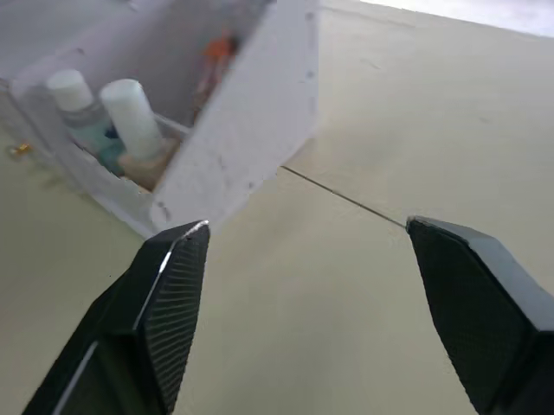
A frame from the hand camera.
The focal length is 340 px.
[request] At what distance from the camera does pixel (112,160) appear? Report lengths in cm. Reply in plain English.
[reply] Seen from the camera, pixel (112,160) lies at a depth of 25.5 centimeters.
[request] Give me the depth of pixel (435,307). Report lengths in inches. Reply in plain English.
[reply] Relative to the camera, pixel (435,307) sits at a depth of 3.4 inches.
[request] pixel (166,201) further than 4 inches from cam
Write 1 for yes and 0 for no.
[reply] 1
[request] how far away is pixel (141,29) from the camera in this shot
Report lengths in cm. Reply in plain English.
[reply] Pixel (141,29) sits 26.2 centimeters from the camera.
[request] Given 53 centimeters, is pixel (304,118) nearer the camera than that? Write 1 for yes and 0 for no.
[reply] 1
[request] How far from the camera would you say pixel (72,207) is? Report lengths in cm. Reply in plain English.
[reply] The depth of pixel (72,207) is 30.0 centimeters.
